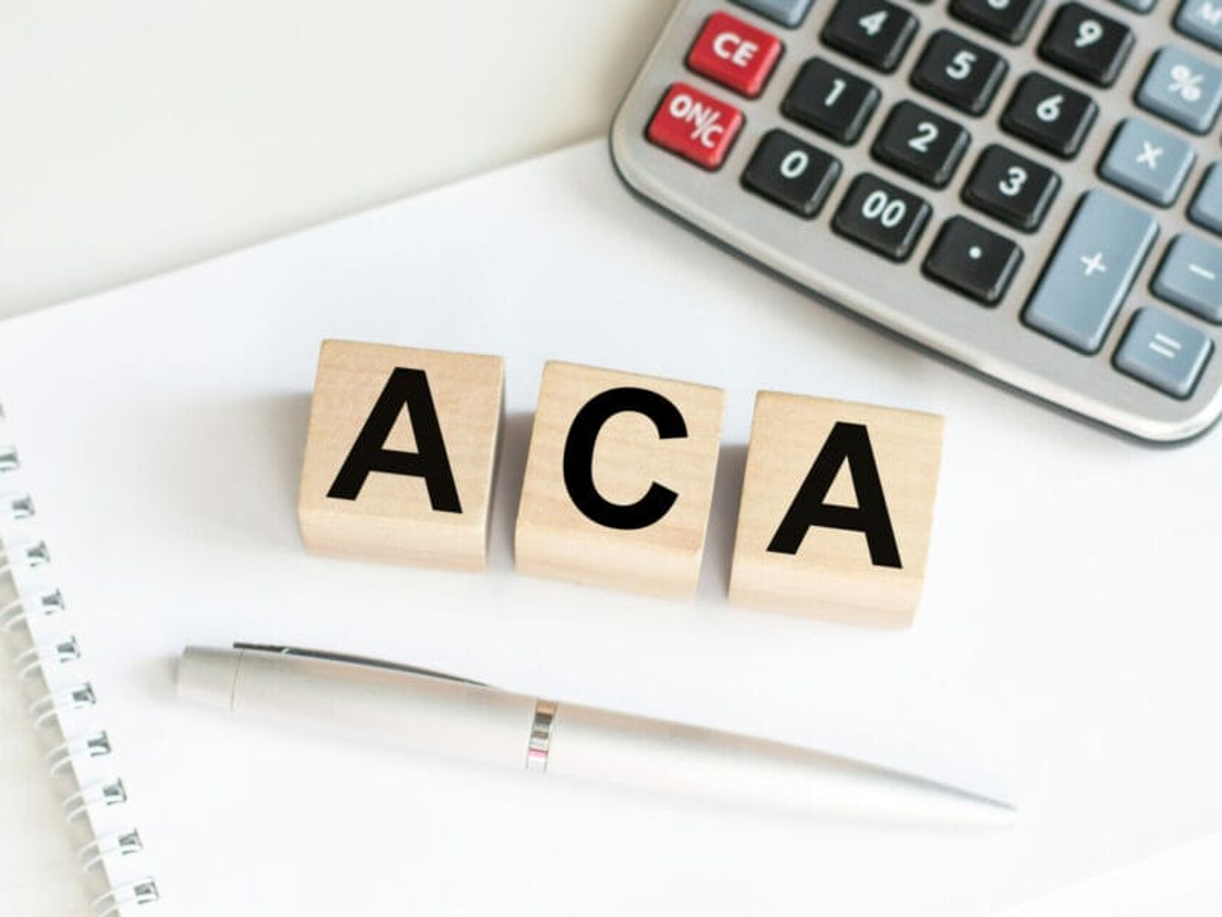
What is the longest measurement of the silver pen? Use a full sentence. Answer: Lengthwise, the silver pen comes in at around 14 cm.
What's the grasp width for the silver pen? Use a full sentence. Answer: The real-world width of the silver pen is close to 1 cm.
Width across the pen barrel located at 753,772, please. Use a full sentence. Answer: Side to side, the width of the pen barrel located at 753,772 is about 1 cm.
